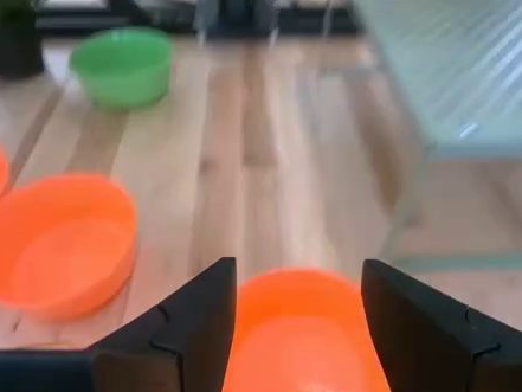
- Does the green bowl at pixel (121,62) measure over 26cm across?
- nope
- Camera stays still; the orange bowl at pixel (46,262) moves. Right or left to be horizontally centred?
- right
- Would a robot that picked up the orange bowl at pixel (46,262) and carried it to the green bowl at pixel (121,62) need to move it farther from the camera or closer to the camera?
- farther
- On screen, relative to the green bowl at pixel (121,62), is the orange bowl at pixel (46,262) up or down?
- down
